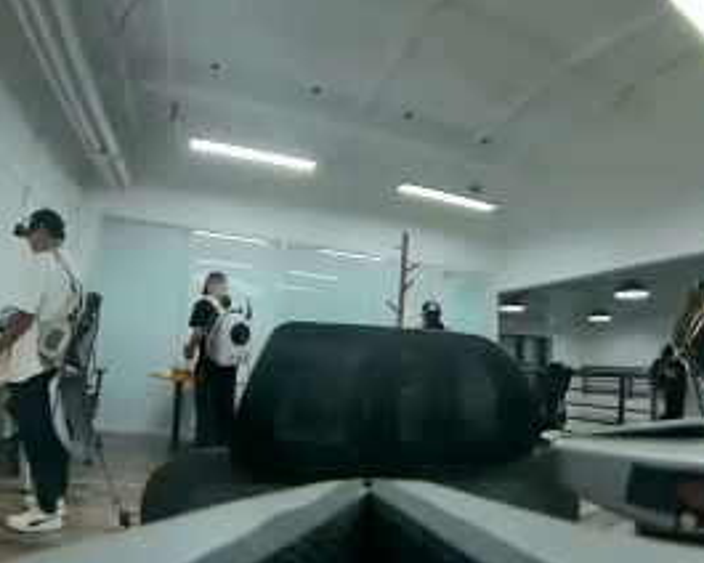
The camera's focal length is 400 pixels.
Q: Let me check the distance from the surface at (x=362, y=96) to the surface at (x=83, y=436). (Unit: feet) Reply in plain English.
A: Best guess: 12 ft.
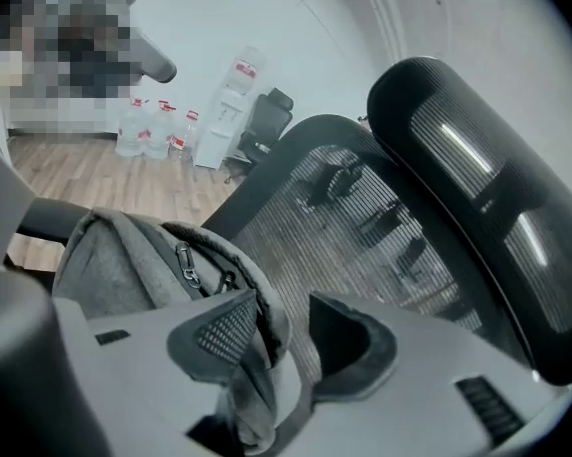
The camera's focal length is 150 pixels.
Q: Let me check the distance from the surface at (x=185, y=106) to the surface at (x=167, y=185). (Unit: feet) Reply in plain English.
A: Best guess: 3 ft.
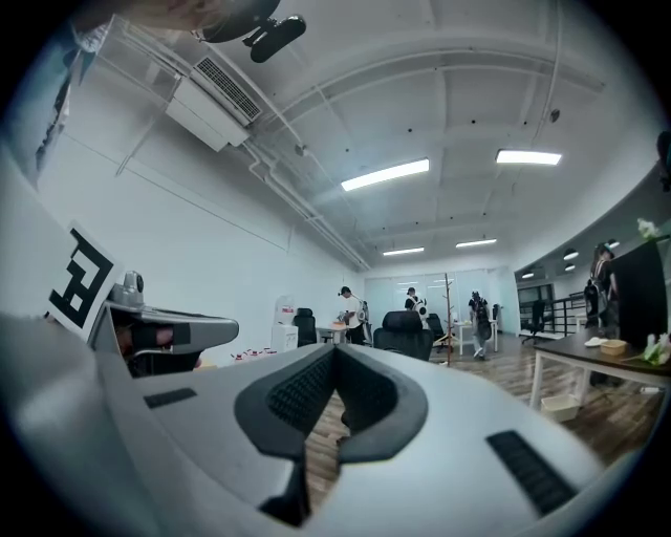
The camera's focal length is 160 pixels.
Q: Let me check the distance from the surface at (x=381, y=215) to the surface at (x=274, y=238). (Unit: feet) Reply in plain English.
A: Best guess: 10 ft.
